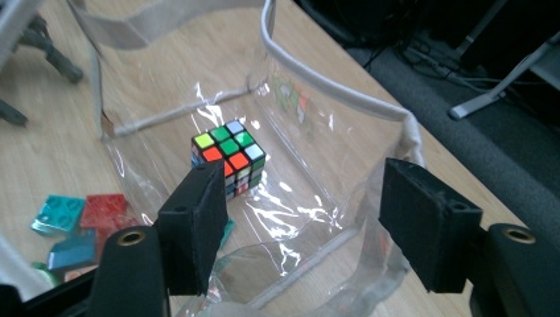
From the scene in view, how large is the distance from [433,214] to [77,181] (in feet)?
1.080

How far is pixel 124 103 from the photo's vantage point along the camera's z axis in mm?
352

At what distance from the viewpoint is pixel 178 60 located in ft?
1.350

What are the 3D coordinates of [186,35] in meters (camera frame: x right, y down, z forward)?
(-0.141, -0.191, 0.438)

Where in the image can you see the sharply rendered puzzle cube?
(229, 157)

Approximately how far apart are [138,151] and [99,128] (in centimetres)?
5.5

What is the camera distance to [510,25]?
1.548 m

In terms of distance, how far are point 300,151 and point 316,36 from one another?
0.264m

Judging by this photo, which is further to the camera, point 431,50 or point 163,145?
point 431,50

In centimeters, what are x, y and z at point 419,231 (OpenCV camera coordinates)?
(3.8, 2.0, 7.8)

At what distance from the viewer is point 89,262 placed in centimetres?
23.1

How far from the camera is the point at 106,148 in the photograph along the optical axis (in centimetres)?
31.7

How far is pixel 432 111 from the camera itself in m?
1.488

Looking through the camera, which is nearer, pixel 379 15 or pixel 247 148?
pixel 247 148

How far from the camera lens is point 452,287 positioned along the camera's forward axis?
7.2cm

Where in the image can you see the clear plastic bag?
[291, 218]

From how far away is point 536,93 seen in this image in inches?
62.78

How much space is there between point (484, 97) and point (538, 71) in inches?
9.47

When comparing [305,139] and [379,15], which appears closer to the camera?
[305,139]
